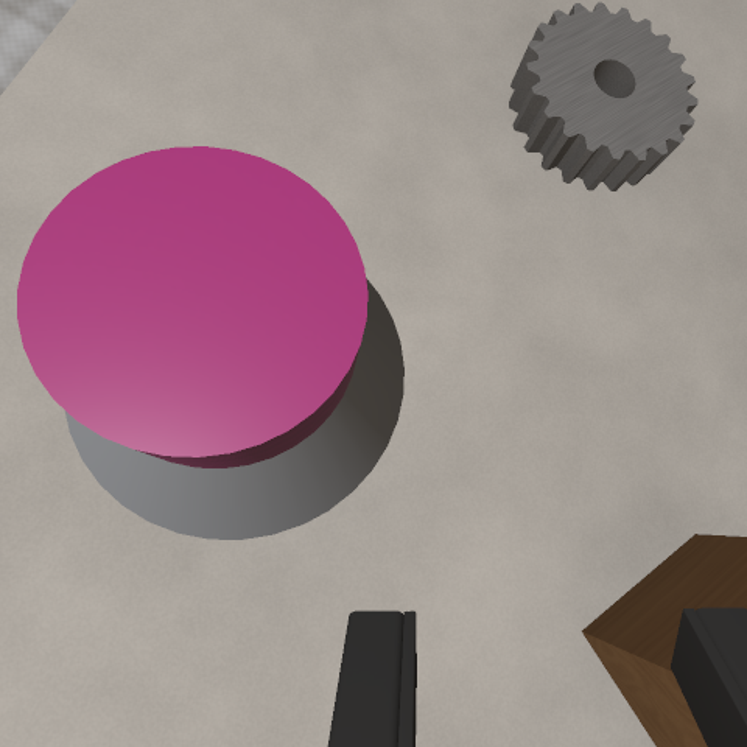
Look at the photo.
To point right at the gear @ (x=590, y=117), the image-frame shift for the gripper is up.
Relative to the end effector, the gear @ (x=590, y=117) falls on the right.
Viewed through the wrist-mounted camera, the bottle @ (x=212, y=341) is displaced vertically from the gripper's boresight by 63 mm up.
The range from the camera to the bottle @ (x=212, y=341) is 50 mm.
Centering the tool tip on the bottle @ (x=212, y=341) calls for a sideways translation of 40 mm to the left.
In the gripper's forward direction, the gap from the tips to the gear @ (x=590, y=117) measures 110 mm.
